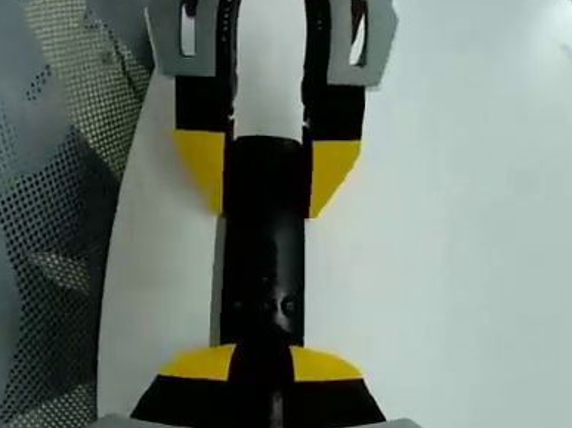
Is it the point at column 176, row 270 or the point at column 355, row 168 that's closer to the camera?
point at column 176, row 270
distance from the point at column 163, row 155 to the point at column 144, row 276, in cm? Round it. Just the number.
7
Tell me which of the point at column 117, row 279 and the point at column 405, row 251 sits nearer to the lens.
point at column 117, row 279
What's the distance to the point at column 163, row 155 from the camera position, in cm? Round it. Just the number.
16
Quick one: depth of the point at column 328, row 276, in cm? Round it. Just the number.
15
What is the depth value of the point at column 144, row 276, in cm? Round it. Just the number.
14
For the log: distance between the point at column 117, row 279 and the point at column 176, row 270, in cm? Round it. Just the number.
3
